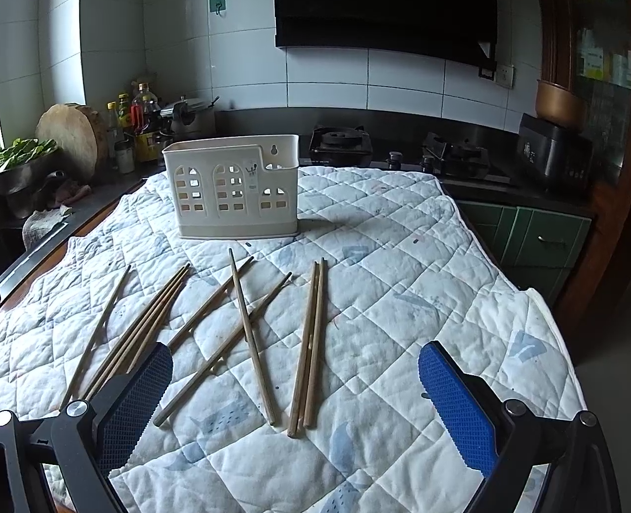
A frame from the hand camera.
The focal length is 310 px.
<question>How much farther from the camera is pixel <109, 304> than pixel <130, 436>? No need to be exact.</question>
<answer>around 0.25 metres</answer>
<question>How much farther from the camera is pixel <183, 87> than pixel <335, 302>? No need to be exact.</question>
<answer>around 0.79 metres</answer>
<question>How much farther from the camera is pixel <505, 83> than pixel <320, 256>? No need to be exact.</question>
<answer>around 0.59 metres</answer>
